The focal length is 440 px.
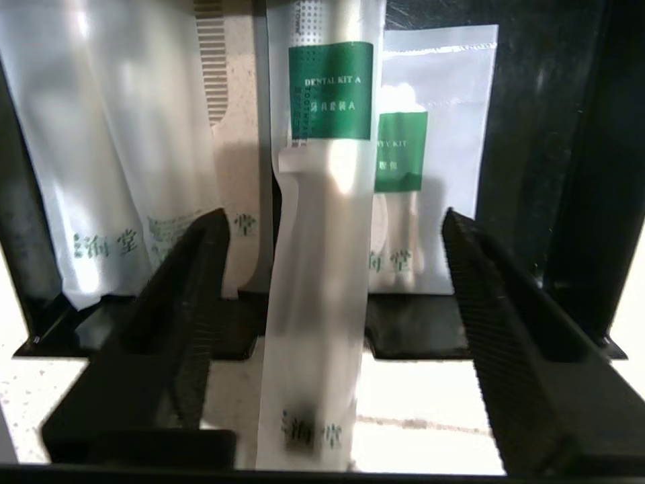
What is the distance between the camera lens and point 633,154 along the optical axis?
0.456 feet

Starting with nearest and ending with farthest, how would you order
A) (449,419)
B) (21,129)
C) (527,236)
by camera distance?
(21,129)
(527,236)
(449,419)

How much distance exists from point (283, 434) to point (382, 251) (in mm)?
78

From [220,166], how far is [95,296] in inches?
2.87

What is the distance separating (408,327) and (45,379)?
0.184 metres

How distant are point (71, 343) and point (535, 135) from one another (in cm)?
18.4

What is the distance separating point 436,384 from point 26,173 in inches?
7.81

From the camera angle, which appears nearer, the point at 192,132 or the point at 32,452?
the point at 192,132

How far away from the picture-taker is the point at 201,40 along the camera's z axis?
0.474 ft

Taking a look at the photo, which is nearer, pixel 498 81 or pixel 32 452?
pixel 498 81

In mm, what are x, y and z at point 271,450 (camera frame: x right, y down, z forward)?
(-19, 77, 159)

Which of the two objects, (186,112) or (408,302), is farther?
(408,302)

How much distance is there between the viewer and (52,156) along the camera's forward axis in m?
0.151

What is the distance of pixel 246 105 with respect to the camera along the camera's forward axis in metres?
0.154

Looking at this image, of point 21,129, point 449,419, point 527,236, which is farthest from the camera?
point 449,419

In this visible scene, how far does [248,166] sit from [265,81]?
1.21 inches

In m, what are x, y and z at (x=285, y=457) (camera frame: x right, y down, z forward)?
(-0.014, 0.079, 0.159)

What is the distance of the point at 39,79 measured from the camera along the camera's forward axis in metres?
0.142

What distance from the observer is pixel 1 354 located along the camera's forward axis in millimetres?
208

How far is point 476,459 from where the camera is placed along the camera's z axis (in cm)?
23.3

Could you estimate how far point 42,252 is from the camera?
15.5 centimetres

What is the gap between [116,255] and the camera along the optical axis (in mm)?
165

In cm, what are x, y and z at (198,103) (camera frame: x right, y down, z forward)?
(-4.3, -4.8, 15.1)
